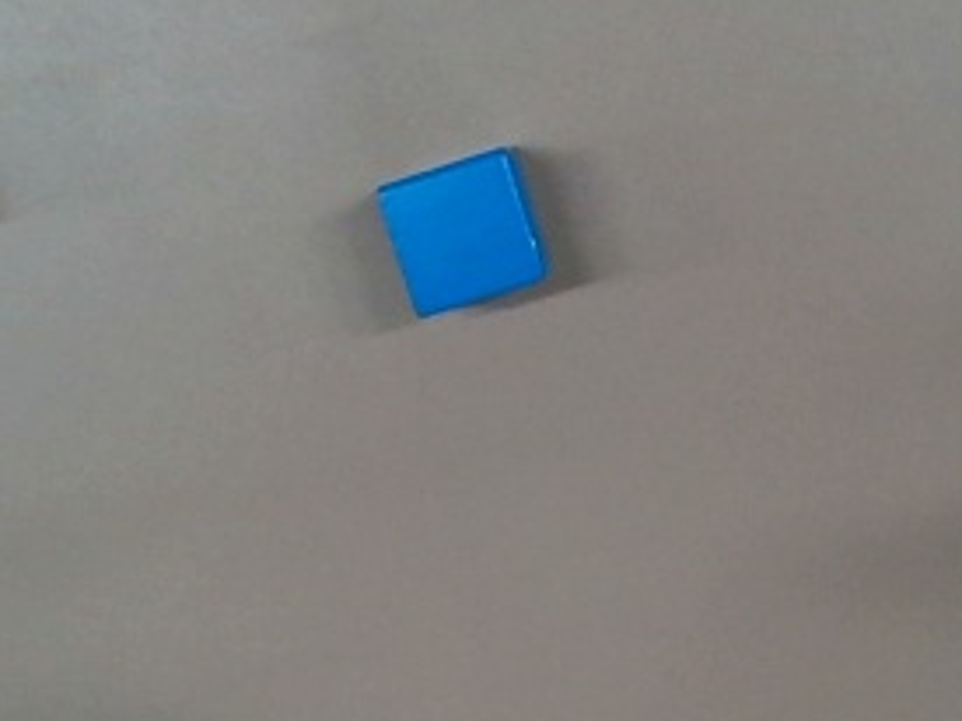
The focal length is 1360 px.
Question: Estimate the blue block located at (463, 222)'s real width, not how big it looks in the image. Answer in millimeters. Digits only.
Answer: 53

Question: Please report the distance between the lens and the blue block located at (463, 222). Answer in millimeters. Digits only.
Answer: 496

